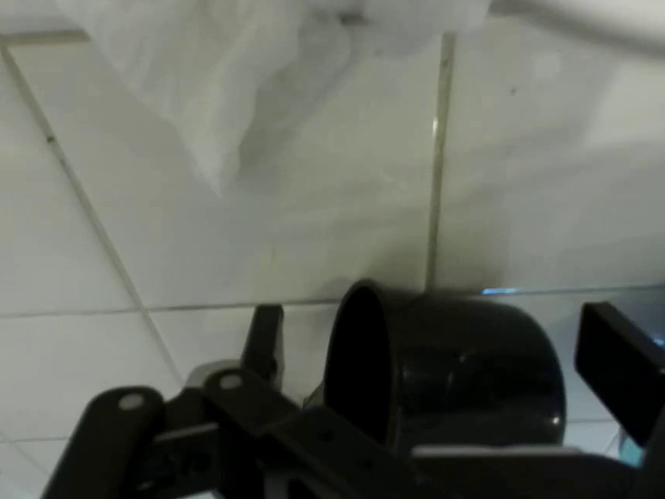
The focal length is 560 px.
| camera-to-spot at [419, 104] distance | 15.5cm |
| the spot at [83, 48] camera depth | 14.5cm |
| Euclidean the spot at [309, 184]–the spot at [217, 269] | 5.4cm |
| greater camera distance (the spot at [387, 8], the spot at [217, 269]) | the spot at [217, 269] |
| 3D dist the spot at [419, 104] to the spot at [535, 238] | 6.9cm |
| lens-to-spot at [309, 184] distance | 17.6cm |
